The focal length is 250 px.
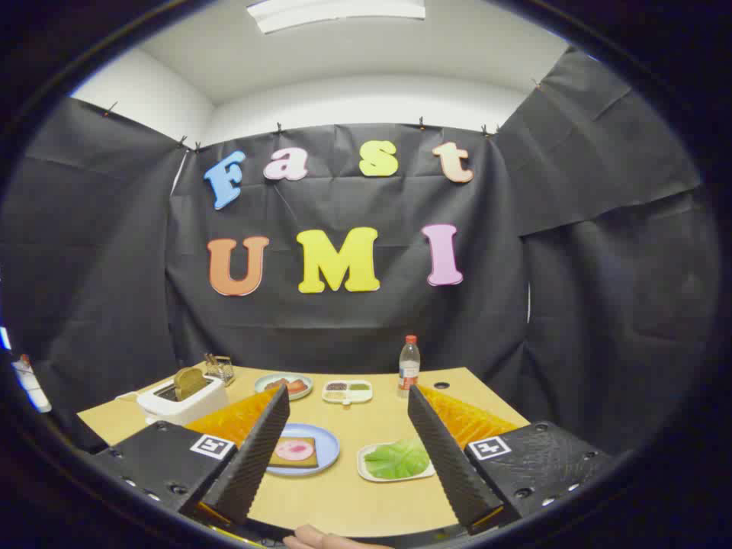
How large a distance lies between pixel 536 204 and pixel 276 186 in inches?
48.66

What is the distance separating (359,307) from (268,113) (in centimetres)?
147.8

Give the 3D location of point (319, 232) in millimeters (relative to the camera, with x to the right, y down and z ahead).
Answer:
(-205, -217, 1071)

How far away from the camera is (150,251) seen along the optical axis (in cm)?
87.0

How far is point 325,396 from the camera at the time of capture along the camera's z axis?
661mm

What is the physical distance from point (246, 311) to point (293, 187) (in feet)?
2.327

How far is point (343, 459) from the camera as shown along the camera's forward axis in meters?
0.362

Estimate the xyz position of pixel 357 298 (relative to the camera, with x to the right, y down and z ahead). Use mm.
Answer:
(-37, 118, 1053)

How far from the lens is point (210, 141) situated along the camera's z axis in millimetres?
1130

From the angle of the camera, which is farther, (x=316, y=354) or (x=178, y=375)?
(x=316, y=354)

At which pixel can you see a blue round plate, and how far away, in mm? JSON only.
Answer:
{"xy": [328, 446], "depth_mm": 391}

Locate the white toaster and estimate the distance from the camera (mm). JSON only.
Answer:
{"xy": [175, 408], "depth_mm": 255}

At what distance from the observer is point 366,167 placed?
1.085 metres

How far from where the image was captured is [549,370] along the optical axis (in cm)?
75.3

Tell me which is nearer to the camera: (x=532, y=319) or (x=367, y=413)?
(x=367, y=413)

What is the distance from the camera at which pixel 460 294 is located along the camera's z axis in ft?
3.424

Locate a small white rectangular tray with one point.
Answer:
(363,468)

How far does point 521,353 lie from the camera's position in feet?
3.147

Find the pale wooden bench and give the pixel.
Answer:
[345,496]

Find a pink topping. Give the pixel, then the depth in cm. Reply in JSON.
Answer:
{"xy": [294, 451], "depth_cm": 34.2}

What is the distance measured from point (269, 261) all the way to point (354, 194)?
525mm

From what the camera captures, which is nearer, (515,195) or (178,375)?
(178,375)
